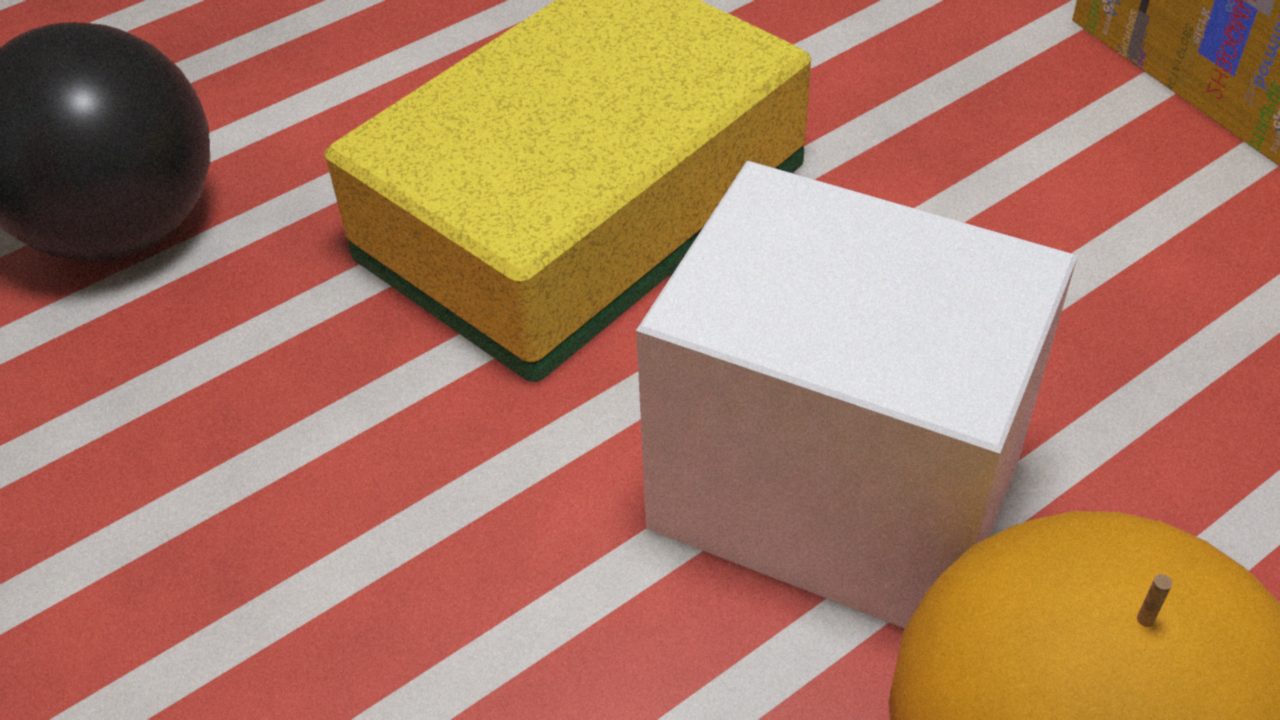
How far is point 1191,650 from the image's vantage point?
0.197 metres

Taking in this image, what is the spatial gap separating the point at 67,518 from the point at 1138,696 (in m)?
0.217

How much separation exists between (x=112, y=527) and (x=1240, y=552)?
23.4cm

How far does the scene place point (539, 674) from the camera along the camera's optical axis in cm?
26.6

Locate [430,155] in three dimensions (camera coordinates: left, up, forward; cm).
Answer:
(4.8, 4.7, 31.4)

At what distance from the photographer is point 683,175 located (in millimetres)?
317

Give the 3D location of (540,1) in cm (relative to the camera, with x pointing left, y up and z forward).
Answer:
(3.0, 10.8, 41.5)

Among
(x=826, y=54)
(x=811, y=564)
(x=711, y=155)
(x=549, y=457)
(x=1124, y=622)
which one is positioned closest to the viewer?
(x=1124, y=622)

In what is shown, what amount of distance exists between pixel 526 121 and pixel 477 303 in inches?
1.81

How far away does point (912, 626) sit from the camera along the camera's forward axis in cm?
22.5

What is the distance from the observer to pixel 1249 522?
284 mm

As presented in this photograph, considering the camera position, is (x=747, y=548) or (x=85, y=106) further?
(x=85, y=106)

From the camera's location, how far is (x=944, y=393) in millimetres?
228

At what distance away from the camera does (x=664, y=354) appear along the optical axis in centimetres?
24.2

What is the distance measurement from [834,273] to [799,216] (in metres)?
0.016

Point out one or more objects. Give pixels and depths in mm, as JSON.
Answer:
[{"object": "ball", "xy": [96, 142], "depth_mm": 307}]

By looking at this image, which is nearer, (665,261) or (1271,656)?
(1271,656)

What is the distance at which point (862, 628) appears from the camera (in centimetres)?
27.1
